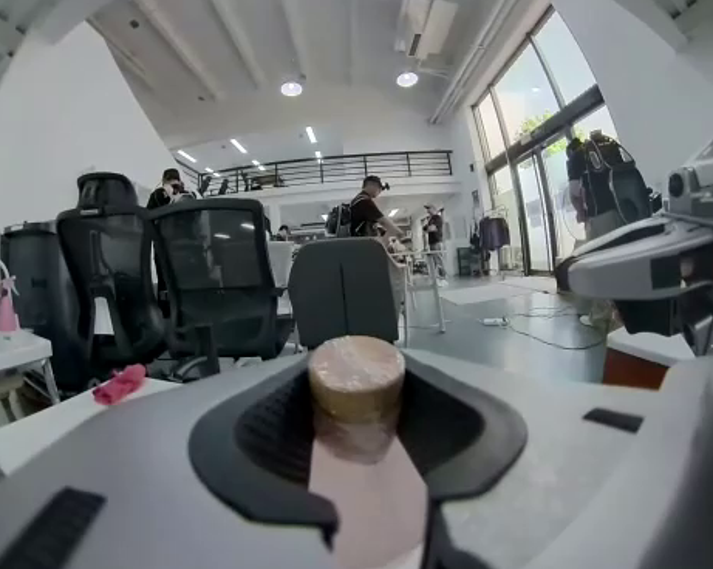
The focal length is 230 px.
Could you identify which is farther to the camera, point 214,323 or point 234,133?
point 234,133

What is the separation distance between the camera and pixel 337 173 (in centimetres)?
592.3

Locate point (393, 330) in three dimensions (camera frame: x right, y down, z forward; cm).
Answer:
(14.2, 17.8, 90.3)

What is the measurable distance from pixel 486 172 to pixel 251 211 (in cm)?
627.9

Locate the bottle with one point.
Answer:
(358, 381)

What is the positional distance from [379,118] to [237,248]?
668.3 centimetres

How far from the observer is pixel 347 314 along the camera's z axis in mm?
875

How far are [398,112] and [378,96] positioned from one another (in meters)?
0.757

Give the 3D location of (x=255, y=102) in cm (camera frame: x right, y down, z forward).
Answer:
(-292.1, -507.7, 506.4)

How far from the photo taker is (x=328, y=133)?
18.627 ft

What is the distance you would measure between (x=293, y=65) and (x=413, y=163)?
4.377m

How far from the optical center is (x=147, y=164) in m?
2.305

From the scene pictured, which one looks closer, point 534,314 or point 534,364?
point 534,364

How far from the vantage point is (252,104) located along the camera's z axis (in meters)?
5.066

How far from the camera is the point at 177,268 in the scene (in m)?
0.802

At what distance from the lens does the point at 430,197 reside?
20.753 ft

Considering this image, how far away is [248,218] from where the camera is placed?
29.23 inches

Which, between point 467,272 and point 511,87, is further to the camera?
point 467,272
